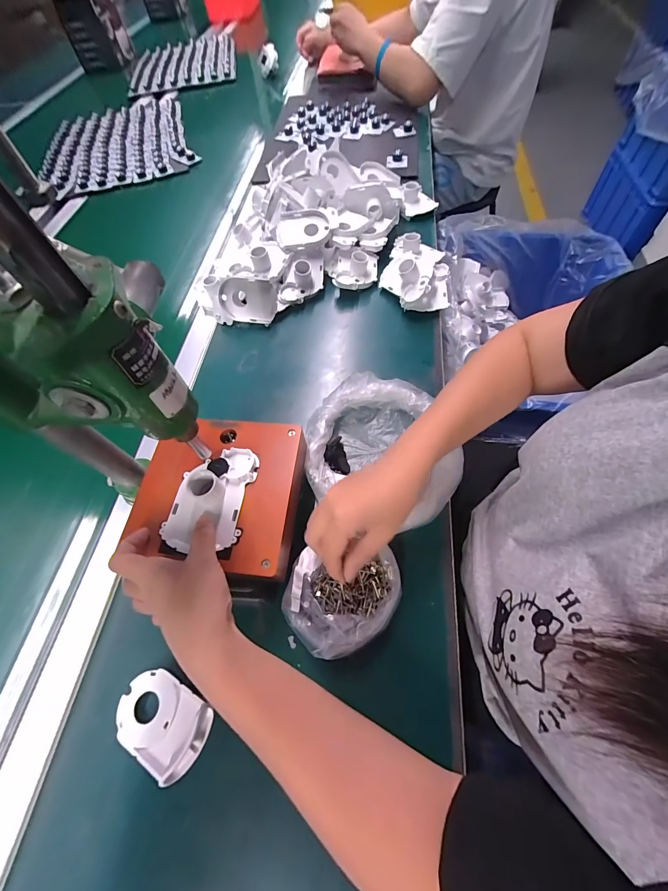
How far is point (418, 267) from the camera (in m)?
0.505
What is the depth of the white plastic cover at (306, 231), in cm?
55.7
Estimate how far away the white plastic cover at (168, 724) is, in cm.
29.4
